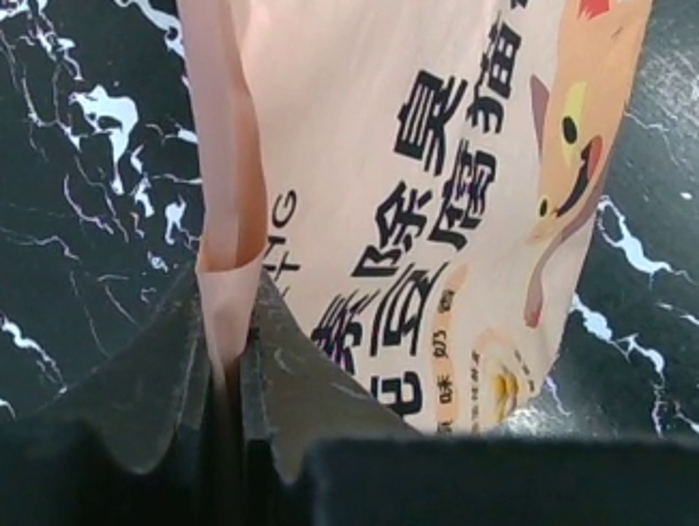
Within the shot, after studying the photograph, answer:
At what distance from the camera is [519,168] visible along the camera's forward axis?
9.07 inches

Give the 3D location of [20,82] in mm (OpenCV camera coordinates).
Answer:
(-176, -96, 423)

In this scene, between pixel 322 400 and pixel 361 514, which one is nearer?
pixel 361 514

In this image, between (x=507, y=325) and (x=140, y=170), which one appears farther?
(x=140, y=170)

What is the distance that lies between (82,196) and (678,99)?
284 mm

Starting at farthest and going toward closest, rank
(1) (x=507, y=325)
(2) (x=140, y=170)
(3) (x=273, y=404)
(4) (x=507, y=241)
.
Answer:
1. (2) (x=140, y=170)
2. (1) (x=507, y=325)
3. (4) (x=507, y=241)
4. (3) (x=273, y=404)

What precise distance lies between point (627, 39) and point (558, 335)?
0.102 meters

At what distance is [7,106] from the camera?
426 millimetres

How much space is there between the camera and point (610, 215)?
373mm

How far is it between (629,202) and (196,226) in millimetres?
198

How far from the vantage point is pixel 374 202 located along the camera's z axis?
17.6cm

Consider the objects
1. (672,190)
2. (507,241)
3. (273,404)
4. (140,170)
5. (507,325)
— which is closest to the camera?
(273,404)

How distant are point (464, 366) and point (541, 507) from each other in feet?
0.688

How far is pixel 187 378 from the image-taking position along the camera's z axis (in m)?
0.091

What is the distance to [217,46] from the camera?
0.114 metres

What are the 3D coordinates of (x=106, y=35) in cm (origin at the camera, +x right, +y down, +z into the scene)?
(-12.5, -11.7, 41.0)

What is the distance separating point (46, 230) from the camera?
1.408 ft

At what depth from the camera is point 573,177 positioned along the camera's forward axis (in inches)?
10.49

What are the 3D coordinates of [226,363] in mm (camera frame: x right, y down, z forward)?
(-15, 12, 99)

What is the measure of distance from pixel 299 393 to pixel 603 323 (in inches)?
12.22

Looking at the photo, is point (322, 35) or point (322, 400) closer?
point (322, 400)

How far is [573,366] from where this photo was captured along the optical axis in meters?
0.383
